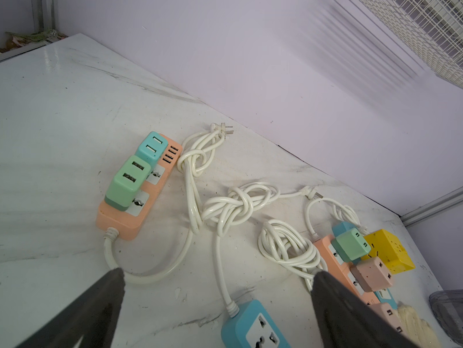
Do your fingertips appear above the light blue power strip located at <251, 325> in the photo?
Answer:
yes
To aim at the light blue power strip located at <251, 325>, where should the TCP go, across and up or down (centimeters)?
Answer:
right: 3.4; down: 15.1
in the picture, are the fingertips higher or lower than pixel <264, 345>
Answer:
higher
